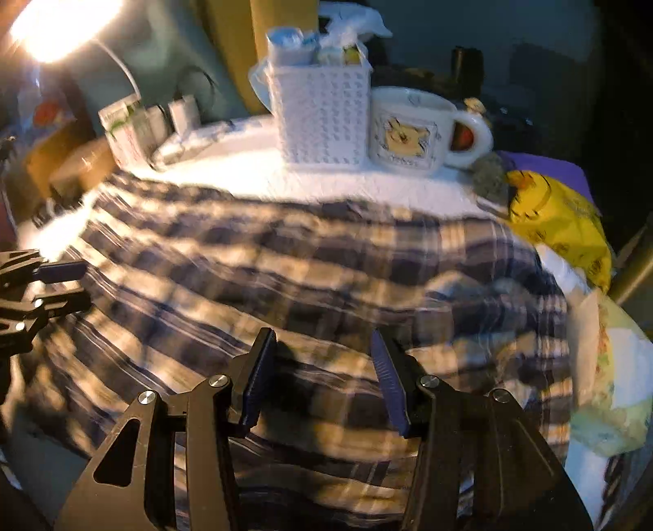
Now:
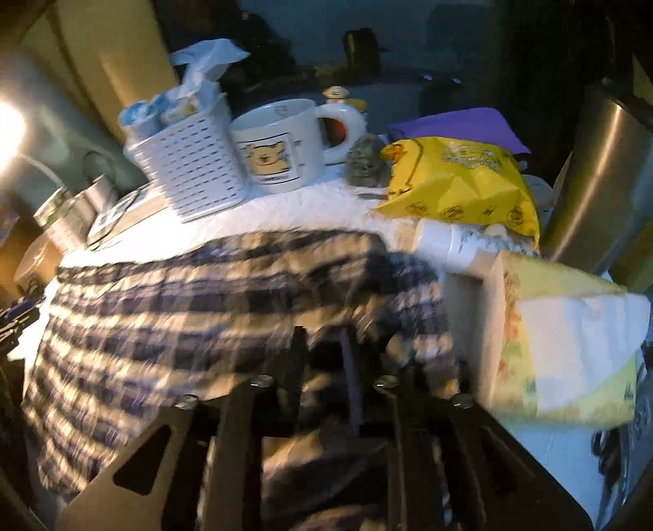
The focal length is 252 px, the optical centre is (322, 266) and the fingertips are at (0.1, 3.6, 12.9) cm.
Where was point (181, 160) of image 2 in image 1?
[320, 104]
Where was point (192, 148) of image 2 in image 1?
[337, 97]
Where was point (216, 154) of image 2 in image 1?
[360, 114]
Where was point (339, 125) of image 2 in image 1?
[469, 134]
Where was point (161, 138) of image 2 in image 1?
[309, 74]
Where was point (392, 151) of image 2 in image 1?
[520, 178]
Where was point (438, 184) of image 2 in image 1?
[560, 222]
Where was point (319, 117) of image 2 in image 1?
[456, 120]
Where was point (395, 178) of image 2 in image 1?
[521, 203]
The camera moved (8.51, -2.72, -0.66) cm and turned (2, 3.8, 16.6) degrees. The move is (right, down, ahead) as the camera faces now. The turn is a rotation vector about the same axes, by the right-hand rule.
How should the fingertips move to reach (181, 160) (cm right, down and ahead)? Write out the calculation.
Match in image 1: (320, 104)
Lens distortion: too large to triangulate
Estimated depth ≈ 20.9 cm
Right of the camera ≈ -14.3 cm
Down from the camera ≈ -10.7 cm
Offset = (right, down, depth) - fingertips = (-14.3, -10.7, 20.9) - (0.1, 3.6, 12.9) = (-14.4, -14.3, 8.0) cm
Between the fingers? no
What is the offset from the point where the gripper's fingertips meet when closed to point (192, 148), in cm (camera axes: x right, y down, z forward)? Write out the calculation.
Match in image 1: (337, 97)
Lens distortion: too large to triangulate
Estimated depth ≈ 20.3 cm
Right of the camera ≈ -12.7 cm
Down from the camera ≈ -11.5 cm
Offset = (right, down, depth) - fingertips = (-12.7, -11.5, 20.3) - (0.1, 3.6, 12.9) = (-12.8, -15.1, 7.4) cm
Between the fingers? no
